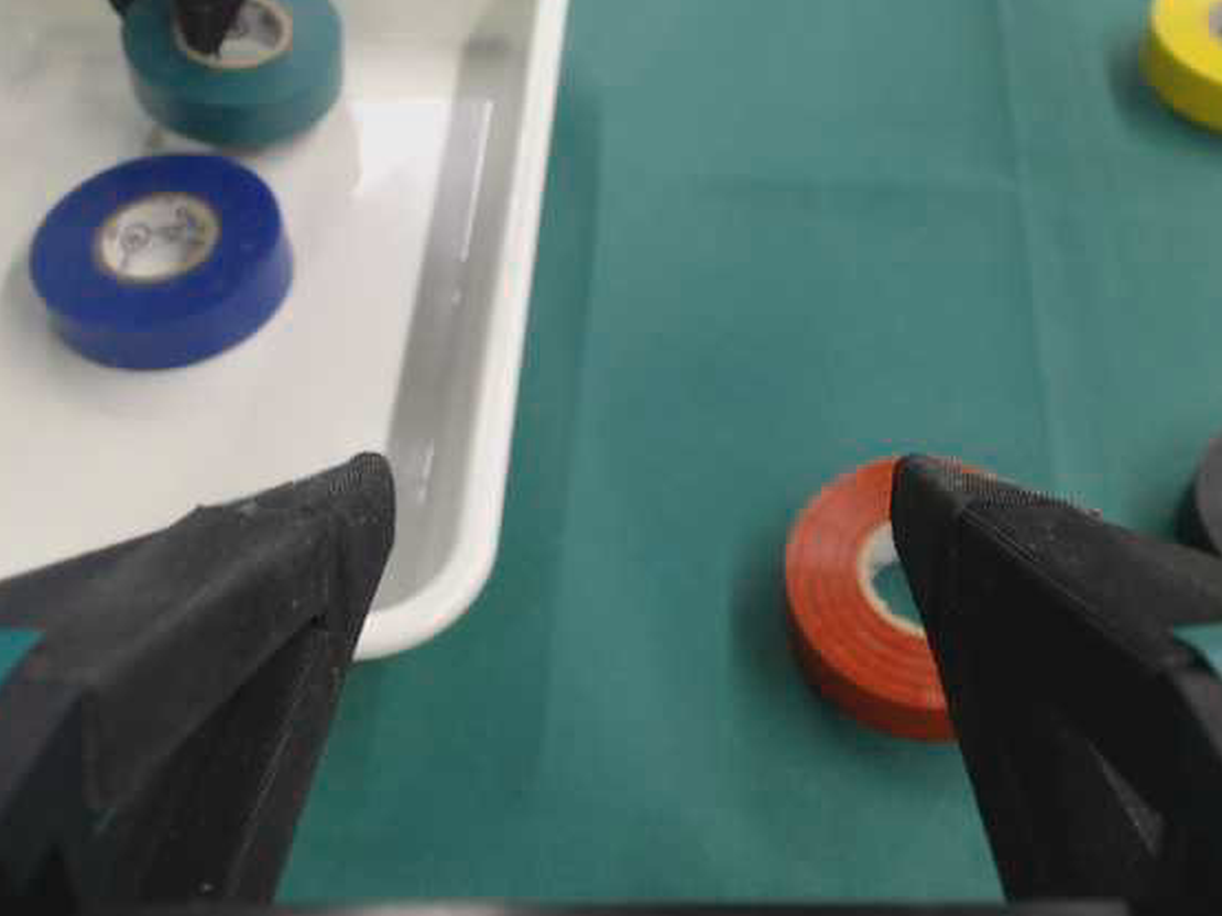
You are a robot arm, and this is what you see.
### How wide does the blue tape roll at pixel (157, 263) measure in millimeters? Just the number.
72

